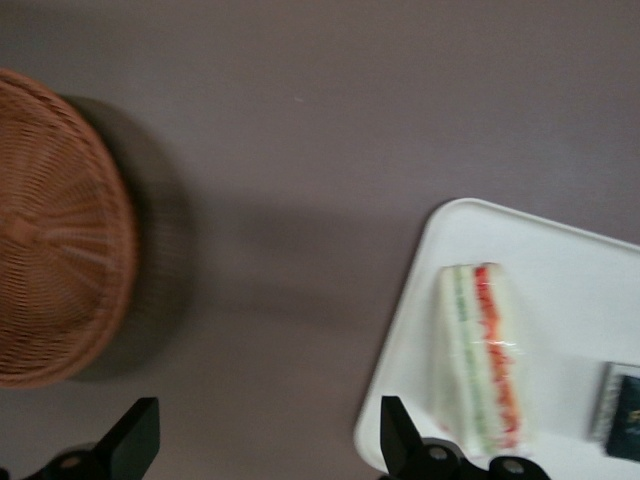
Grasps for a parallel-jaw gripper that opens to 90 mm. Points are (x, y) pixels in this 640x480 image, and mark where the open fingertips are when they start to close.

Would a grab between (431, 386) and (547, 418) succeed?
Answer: Yes

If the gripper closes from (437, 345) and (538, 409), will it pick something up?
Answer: No

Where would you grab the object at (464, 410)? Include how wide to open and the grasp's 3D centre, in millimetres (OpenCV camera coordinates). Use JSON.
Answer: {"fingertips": [[428, 379], [549, 375]], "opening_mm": 83, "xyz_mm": [118, 95, 277]}

